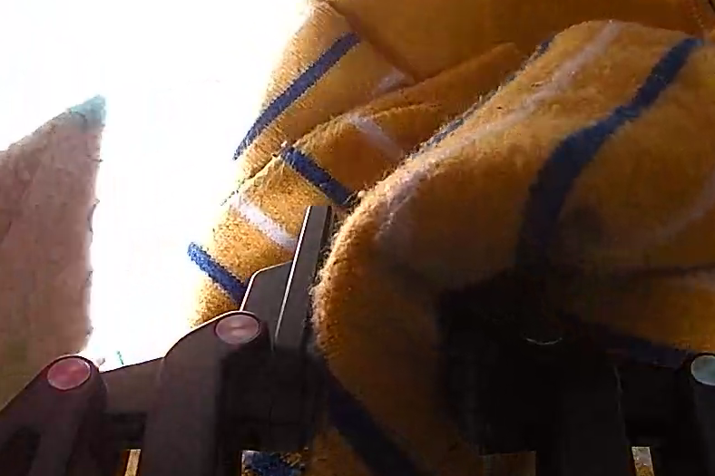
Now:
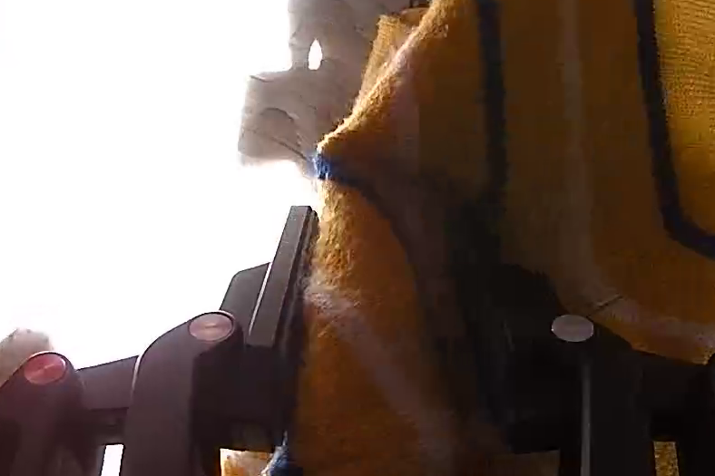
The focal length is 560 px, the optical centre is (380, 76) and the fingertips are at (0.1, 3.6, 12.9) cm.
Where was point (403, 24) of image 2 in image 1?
[317, 2]
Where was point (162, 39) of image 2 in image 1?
[139, 18]
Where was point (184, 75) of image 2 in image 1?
[155, 47]
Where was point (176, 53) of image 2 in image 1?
[149, 29]
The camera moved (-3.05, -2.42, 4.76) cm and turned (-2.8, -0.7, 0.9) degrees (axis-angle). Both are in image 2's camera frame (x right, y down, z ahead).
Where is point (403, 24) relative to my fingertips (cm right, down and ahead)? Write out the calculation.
In image 1: (317, 2)
Lens distortion: small
With the camera's turn undone = (317, 2) rotated by (2.8, 0.7, -0.9) degrees = (322, -25)
Disparity in x = 322 - 403 = -81 px
Pixels from centre = 322 - 380 = -58 px
Depth = (focal length * move right - pixels from centre * move ahead) / disparity = (560 * (-3.05) - (-58) * 4.76) / (-81) = (-1708 - (-276.08)) / (-81) = -1431.92 / (-81) = 17.7 cm
Right of the camera = (x - centre x) * depth / focal length = (403 - 380) * 17.7 / 560 = 0.7 cm
Down from the camera = (y - centre y) * depth / focal length = (24 - 76) * 17.7 / 560 = -1.6 cm
Offset = (right, down, depth) - fingertips = (0.7, -1.6, 17.7) - (0.1, 3.6, 12.9) = (0.6, -5.2, 4.8) cm
Would closing now pinch that exact spot? no
